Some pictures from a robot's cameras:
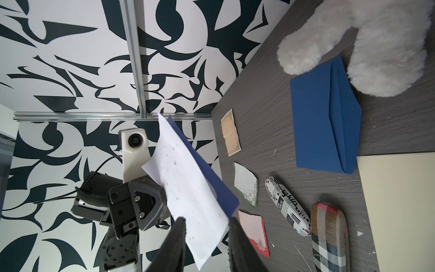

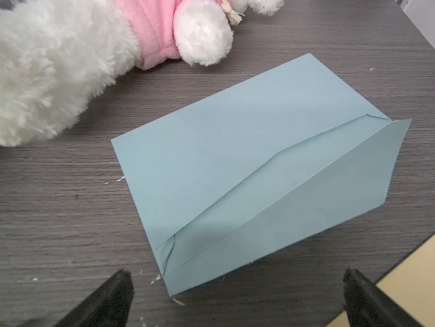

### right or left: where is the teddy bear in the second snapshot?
Left

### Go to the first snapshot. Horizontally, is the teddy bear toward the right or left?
Right

